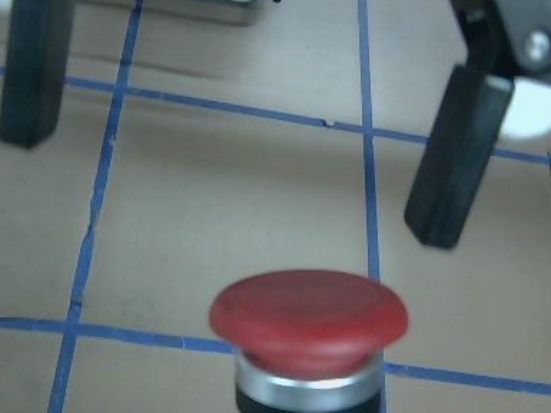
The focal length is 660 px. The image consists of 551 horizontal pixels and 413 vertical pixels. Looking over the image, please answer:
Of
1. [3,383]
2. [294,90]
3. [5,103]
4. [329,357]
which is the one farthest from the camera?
[294,90]

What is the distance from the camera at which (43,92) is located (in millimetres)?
146

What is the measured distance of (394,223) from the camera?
0.606 m

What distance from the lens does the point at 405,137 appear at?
2.185 ft

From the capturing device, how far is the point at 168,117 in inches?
24.17

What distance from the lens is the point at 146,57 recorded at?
2.122 feet

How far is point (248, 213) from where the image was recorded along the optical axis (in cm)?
57.7

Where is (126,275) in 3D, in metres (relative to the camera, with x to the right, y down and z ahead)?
(-0.118, 0.055, 0.521)

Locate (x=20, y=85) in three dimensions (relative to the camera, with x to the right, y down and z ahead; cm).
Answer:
(-5.5, -2.6, 14.3)

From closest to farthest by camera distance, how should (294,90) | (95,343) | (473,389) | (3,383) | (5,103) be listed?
(5,103)
(3,383)
(95,343)
(473,389)
(294,90)

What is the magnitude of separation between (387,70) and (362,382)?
0.611 metres

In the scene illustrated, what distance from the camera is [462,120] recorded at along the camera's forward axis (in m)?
0.160

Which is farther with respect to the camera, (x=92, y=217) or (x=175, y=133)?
(x=175, y=133)

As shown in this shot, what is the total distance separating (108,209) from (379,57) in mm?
341

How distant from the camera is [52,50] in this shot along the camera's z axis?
5.54 inches

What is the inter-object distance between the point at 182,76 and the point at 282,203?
16.5 centimetres

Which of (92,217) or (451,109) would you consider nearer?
(451,109)

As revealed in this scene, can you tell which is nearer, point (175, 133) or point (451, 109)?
point (451, 109)

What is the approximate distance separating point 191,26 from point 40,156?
8.55 inches

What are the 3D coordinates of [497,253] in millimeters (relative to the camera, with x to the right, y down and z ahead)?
(201, 43, 614)

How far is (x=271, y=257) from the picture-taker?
1.832 feet

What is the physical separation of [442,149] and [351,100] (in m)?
0.515

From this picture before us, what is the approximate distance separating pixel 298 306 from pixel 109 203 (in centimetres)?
44.0
